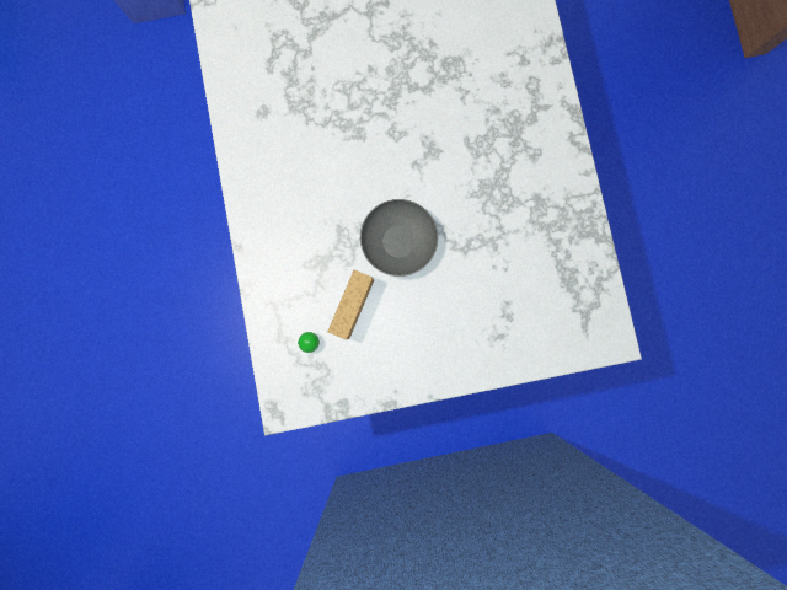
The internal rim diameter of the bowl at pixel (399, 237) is 14.0 cm.
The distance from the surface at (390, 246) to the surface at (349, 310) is 15.7 cm.
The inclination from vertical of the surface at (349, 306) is 90°.
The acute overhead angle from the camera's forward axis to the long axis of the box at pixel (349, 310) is 22°.
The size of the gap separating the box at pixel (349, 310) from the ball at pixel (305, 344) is 2.4 cm.
